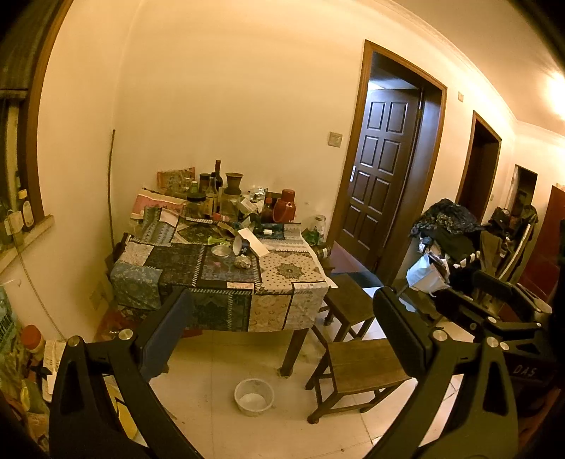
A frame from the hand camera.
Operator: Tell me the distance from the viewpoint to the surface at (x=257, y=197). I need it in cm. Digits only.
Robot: 124.6
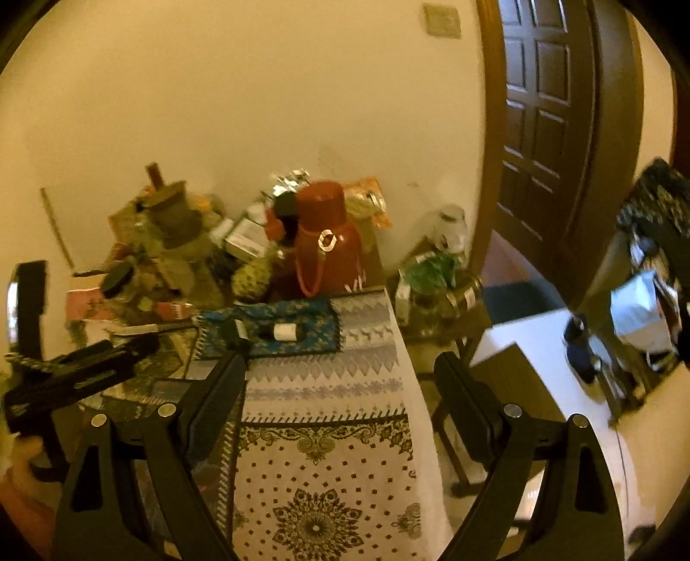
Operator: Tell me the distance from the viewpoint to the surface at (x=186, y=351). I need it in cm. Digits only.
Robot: 41.2
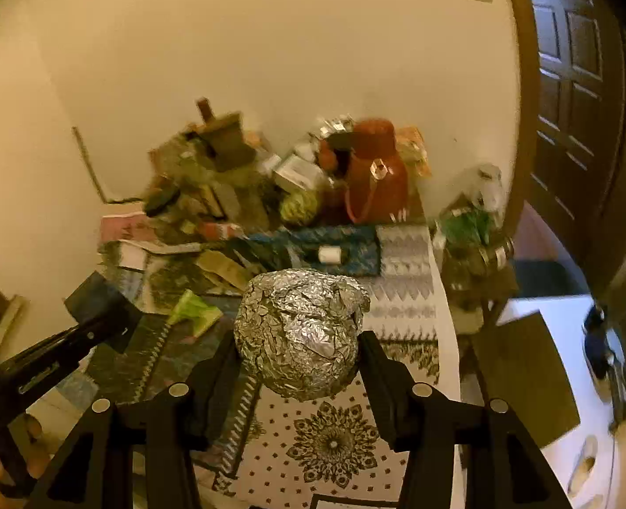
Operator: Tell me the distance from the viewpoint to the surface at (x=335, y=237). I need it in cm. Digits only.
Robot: 43.9
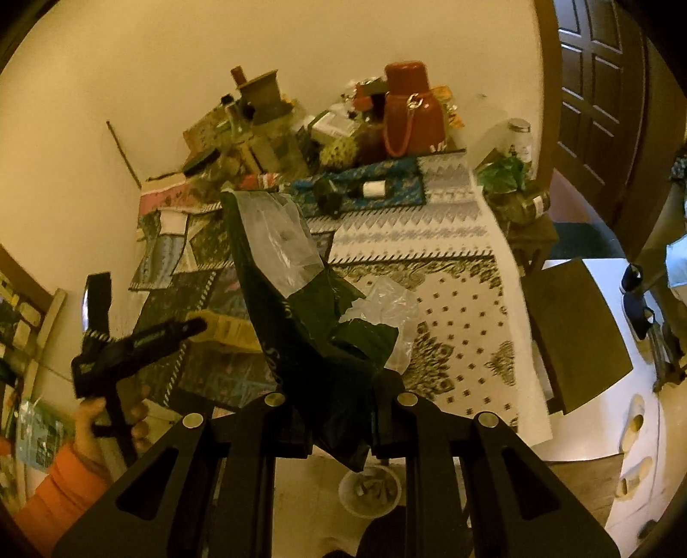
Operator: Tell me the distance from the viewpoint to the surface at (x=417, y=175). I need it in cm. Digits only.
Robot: 38.8
